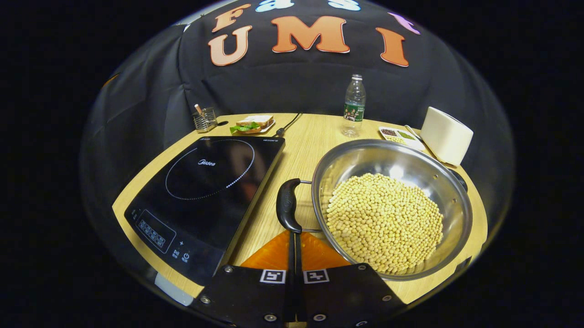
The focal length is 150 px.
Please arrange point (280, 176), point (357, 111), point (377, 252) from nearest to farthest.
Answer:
point (377, 252)
point (280, 176)
point (357, 111)

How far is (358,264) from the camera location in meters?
0.064

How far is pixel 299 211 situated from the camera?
21.6 cm

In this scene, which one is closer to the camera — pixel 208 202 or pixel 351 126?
pixel 208 202

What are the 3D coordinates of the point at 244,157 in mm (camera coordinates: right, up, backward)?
(-88, 20, -253)

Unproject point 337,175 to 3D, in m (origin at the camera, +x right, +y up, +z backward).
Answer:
(0.075, -0.014, -0.239)

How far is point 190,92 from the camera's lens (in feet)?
2.001

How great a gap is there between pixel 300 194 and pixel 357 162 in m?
0.126

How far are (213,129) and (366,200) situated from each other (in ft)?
1.913

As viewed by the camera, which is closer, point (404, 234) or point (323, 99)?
point (404, 234)

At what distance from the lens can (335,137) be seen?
1.359 ft

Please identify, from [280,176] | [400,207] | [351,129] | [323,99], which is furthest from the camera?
[323,99]

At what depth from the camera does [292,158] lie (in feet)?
1.093

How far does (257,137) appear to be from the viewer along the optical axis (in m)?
0.317

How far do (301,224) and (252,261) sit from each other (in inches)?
4.90

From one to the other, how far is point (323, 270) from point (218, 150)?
0.983 ft

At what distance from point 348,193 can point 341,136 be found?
0.848ft

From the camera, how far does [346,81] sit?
1.660 ft

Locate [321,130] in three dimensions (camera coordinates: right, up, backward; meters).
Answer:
(0.094, 0.138, -0.458)

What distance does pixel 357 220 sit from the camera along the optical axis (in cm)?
18.2

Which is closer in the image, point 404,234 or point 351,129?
point 404,234

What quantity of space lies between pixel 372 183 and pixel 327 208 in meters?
0.107

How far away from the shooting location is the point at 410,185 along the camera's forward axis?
0.739 ft
